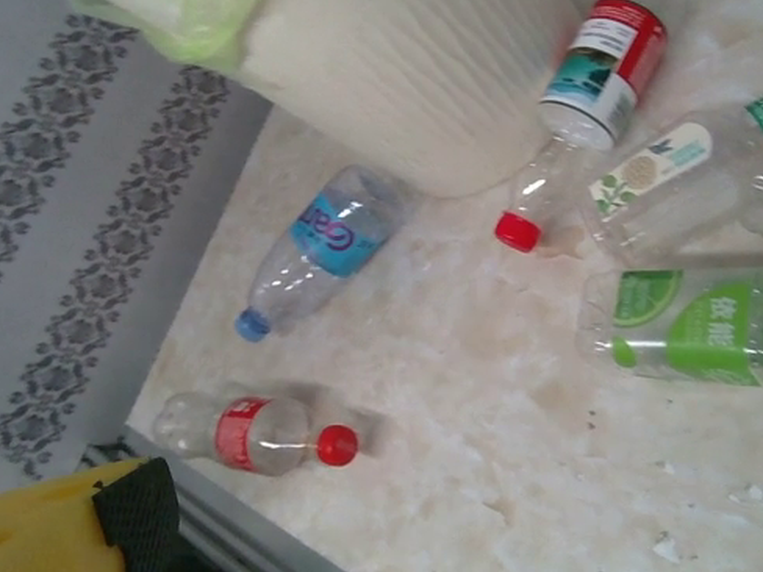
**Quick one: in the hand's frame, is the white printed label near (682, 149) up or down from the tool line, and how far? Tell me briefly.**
You'd move 2.8 cm down.

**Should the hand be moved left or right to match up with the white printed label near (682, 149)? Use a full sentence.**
The side of the gripper that the white printed label near (682, 149) is on is the right.

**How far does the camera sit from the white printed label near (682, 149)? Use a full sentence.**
The white printed label near (682, 149) has a depth from the camera of 36.2 cm.

